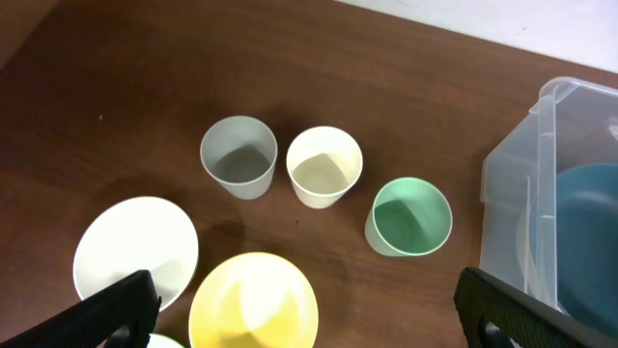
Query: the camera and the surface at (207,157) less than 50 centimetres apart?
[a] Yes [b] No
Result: a
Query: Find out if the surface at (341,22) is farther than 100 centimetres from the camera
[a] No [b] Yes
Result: a
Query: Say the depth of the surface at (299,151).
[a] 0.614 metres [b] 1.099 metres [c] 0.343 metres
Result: c
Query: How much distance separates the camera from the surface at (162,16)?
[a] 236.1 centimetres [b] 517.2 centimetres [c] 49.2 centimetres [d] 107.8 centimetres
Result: c
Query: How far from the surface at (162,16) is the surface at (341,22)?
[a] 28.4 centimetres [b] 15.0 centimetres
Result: a
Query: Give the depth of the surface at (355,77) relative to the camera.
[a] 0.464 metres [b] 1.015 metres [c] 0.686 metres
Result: a
